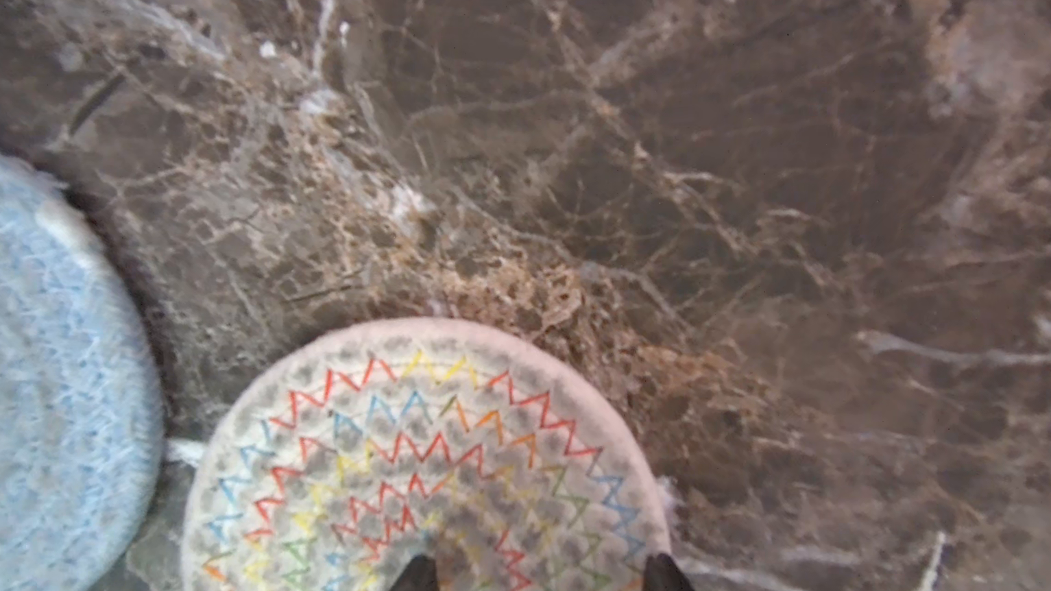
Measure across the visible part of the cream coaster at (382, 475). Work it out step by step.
Actual size ≈ 10.2 cm
Edges: (184, 523), (666, 523)
Apparent size = 666 - 184 = 482 px
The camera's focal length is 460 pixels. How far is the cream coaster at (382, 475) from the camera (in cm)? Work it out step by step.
Distance from the camera = focal length · actual size / apparent size = 460 · 10.2 / 482 = 9.7 cm
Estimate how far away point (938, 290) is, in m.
0.098
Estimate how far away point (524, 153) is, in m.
0.096
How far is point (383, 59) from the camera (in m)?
0.094
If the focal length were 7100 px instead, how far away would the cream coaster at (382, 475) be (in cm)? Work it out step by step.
Distance from the camera = focal length · actual size / apparent size = 7100 · 10.2 / 482 = 150.2 cm
